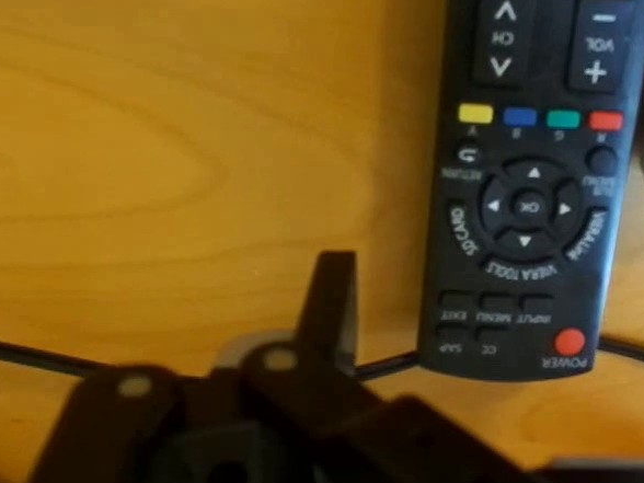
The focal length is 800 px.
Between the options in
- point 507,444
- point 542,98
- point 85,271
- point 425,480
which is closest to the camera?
point 425,480

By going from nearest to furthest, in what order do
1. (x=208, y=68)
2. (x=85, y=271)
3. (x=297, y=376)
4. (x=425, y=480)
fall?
(x=425, y=480) < (x=297, y=376) < (x=208, y=68) < (x=85, y=271)

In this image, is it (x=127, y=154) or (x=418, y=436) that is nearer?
(x=418, y=436)

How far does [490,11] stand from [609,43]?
0.030 metres

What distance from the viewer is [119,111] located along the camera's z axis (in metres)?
0.219

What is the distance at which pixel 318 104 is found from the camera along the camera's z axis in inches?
8.48

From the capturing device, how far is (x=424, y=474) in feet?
0.281

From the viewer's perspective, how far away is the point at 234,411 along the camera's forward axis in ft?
0.378

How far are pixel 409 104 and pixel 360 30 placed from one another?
2.4 cm

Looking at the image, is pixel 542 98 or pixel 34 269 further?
pixel 34 269

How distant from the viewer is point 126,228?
9.15 inches

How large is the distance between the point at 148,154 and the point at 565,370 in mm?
128

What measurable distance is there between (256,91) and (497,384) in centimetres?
11.8

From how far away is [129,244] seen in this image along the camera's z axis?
0.770 feet

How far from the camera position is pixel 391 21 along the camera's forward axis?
0.205 meters

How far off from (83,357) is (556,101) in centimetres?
15.6

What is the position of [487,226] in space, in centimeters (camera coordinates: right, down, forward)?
(4.2, -0.4, 19.9)

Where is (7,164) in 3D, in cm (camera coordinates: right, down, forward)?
(-8.3, -2.1, 22.6)

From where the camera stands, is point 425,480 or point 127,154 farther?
point 127,154

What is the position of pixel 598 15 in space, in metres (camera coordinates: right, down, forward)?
(0.064, -0.052, 0.177)

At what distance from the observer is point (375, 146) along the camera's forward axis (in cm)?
21.9

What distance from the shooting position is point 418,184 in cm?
22.3

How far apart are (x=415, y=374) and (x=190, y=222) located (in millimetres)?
83
